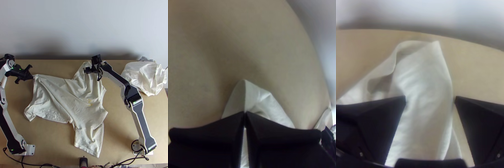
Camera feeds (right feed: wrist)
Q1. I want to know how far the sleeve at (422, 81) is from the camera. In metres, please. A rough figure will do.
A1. about 0.12 m

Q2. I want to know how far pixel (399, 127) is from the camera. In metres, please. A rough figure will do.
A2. about 0.11 m

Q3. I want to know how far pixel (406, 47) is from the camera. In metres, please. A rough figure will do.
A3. about 0.15 m

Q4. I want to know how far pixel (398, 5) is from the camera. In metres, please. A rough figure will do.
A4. about 0.23 m

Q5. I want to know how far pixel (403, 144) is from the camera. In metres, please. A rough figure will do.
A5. about 0.10 m

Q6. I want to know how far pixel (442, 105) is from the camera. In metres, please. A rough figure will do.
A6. about 0.11 m

